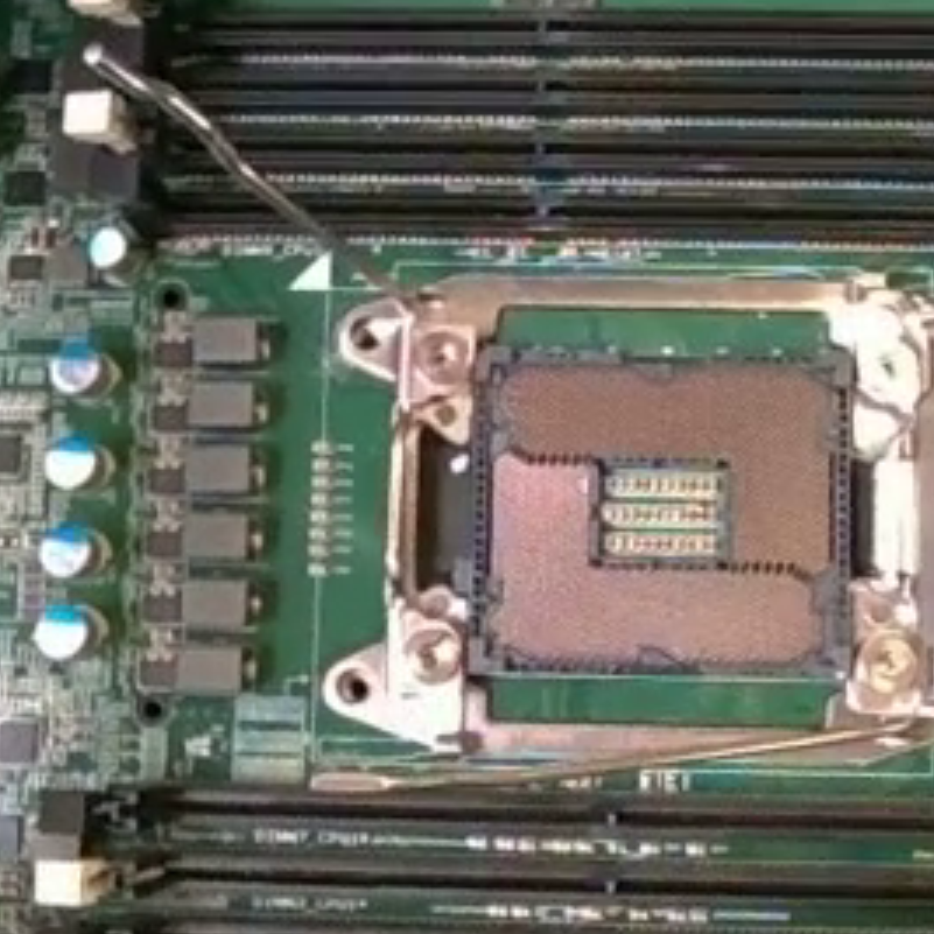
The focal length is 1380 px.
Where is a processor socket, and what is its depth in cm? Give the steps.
Pixel: (669, 498)
Endpoints: (480, 511), (843, 519)
Size in pixels = √((843 - 480)² + (519 - 511)²) = 363 px
True size ≈ 5.7 cm
Depth = focal length · true size / size in pixels = 1380 · 5.7 / 363 = 21.7 cm
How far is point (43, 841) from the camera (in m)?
0.215
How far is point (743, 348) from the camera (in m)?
0.219
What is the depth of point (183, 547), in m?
0.216
